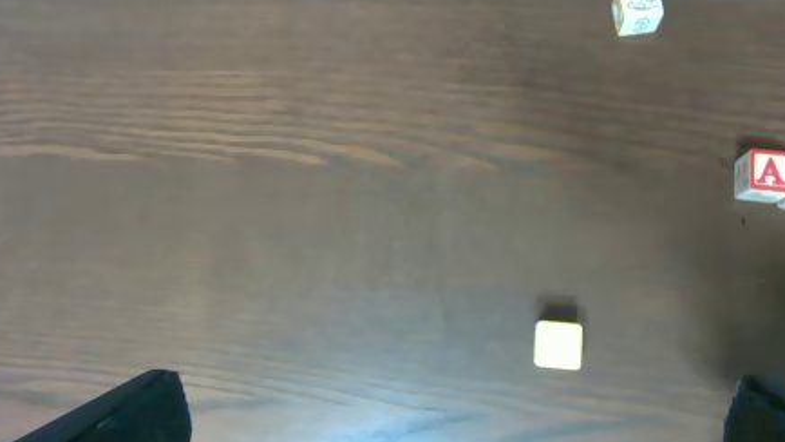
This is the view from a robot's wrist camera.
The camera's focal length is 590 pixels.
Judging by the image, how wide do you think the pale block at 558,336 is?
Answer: 0.031 metres
